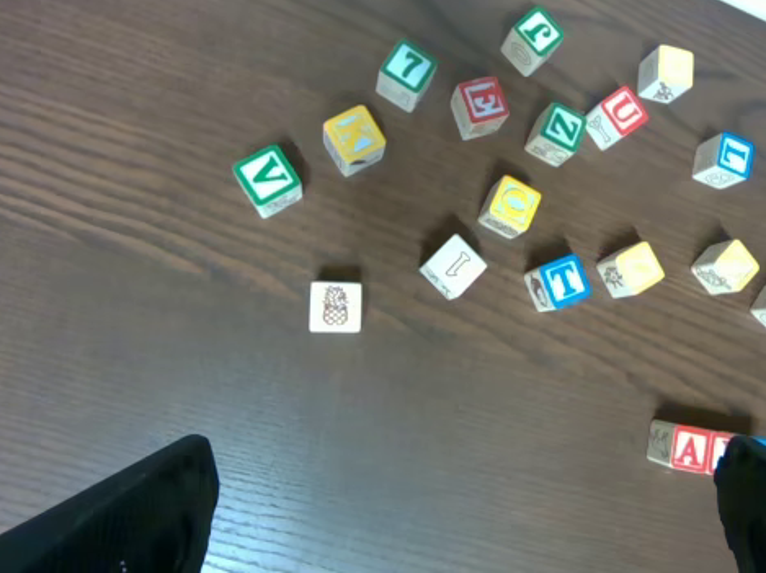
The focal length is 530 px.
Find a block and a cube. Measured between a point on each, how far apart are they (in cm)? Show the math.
Block: at (265, 172), depth ≈ 32.2 cm
Cube: at (453, 268), depth ≈ 34.4 cm
Gap across the image ≈ 12.8 cm
Depth gap = 34.4 - 32.2 = 2.2 cm
Distance = √(gap across the image² + depth gap²) = √(12.8² + 2.2²) = 13.0 cm
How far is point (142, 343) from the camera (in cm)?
32.2
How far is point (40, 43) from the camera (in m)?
0.328
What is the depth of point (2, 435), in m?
0.298
